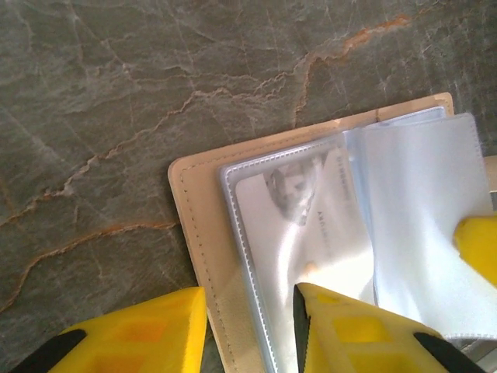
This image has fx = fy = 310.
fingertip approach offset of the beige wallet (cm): 2.2
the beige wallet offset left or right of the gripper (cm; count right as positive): -1.8
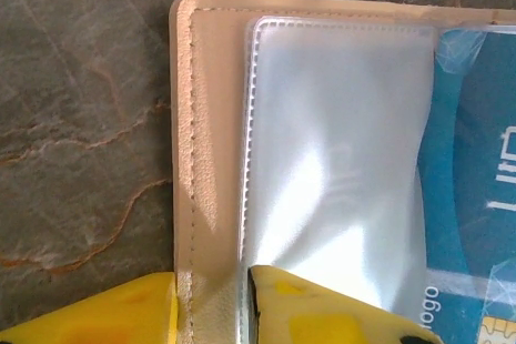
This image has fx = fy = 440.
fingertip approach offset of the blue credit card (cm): 2.3
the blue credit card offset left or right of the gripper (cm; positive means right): +6.6
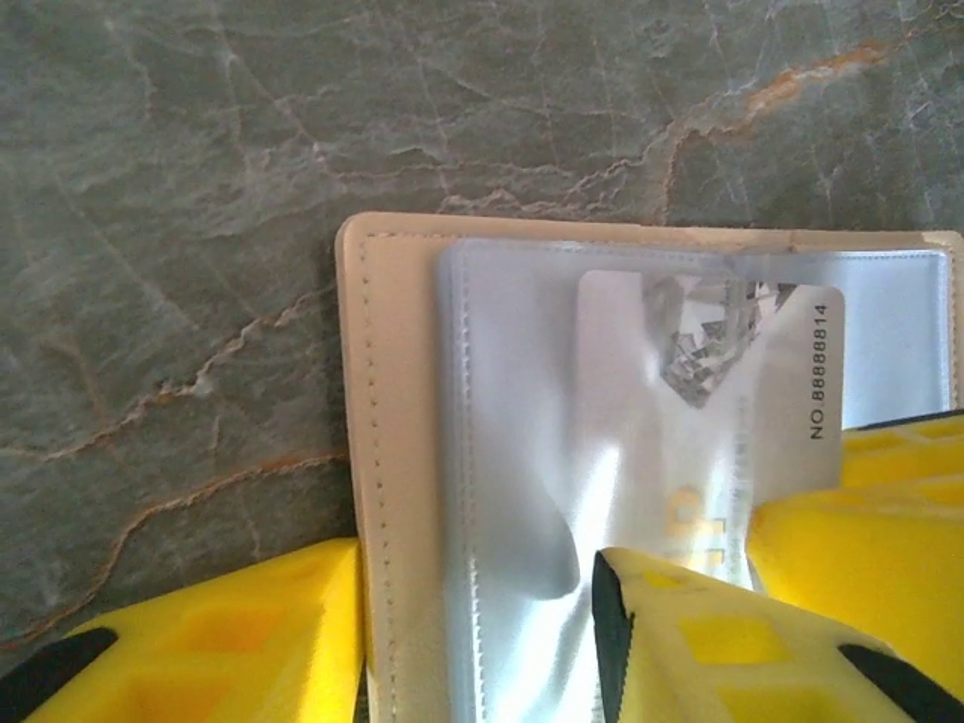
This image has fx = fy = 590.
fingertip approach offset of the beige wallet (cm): 2.0
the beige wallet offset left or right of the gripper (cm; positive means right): -1.5
